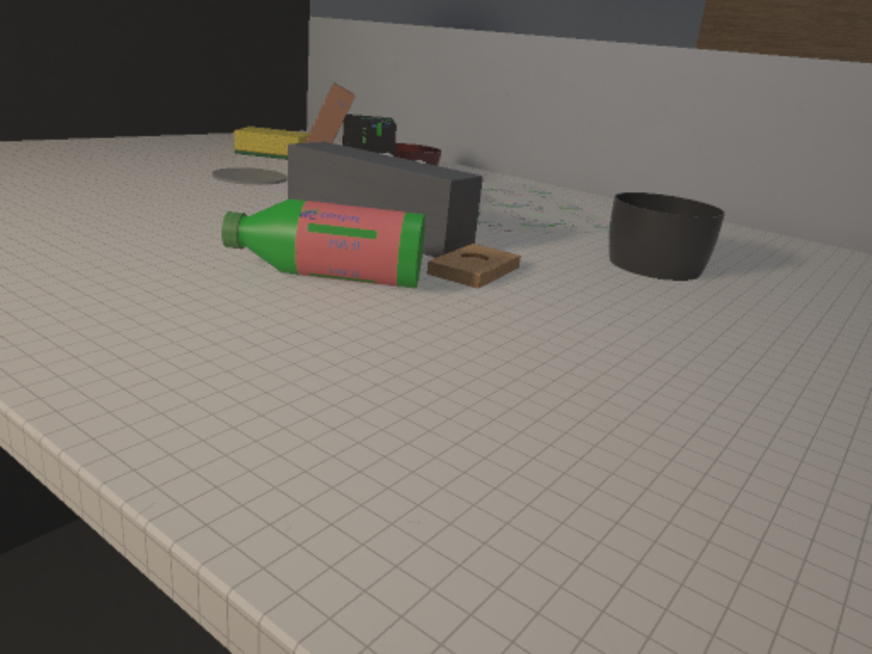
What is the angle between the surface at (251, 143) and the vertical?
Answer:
0°
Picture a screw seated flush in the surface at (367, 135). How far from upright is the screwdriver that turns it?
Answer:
90°
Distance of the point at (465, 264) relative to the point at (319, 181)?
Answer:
21.5 centimeters
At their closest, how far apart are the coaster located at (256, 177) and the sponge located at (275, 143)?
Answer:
11.8 centimeters
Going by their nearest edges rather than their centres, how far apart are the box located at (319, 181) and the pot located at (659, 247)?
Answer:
13.6 centimeters
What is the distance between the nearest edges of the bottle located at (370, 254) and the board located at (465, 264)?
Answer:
1.2 centimeters
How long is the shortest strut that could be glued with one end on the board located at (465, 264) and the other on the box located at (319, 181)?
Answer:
0.8 centimeters
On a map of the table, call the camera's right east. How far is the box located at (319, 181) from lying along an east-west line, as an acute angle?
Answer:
36°
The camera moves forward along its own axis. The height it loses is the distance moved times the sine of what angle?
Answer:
22°
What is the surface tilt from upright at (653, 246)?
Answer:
6°
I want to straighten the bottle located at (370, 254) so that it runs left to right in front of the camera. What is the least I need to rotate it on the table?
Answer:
4°
